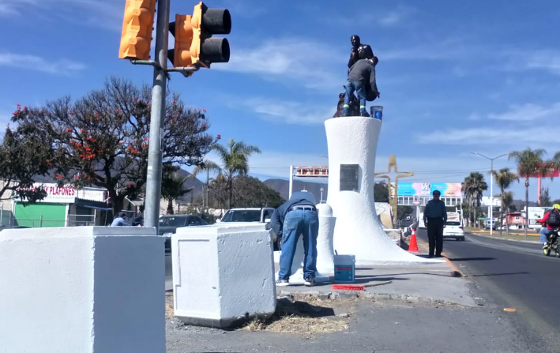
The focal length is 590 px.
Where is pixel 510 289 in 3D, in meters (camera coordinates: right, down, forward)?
(4.05, 1.98, 10.32)

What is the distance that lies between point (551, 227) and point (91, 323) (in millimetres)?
17046

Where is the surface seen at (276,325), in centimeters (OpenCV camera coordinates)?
(-4, 166, 655)

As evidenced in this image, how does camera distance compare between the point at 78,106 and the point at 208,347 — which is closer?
the point at 208,347

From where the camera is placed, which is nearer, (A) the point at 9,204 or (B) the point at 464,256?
(B) the point at 464,256

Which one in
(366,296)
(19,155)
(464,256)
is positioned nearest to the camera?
(366,296)

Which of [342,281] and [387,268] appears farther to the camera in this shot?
[387,268]

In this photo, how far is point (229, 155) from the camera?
41435mm

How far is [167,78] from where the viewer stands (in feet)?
24.8

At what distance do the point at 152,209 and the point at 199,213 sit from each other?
3804 cm

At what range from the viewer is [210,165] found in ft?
139

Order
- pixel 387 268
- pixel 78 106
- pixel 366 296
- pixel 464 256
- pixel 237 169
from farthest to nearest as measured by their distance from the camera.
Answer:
1. pixel 237 169
2. pixel 78 106
3. pixel 464 256
4. pixel 387 268
5. pixel 366 296

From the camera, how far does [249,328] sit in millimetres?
6390

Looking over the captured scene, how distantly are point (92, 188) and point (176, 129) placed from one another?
22183 millimetres

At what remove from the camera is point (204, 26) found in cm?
699

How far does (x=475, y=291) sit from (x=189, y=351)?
238 inches

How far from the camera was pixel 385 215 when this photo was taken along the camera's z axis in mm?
36411

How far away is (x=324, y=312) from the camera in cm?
748

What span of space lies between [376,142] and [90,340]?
11.3 meters

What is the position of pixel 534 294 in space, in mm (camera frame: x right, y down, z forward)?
(4145, 1931, 9582)

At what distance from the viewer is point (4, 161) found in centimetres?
2328

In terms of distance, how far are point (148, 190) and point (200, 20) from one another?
209cm

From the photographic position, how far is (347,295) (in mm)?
8543
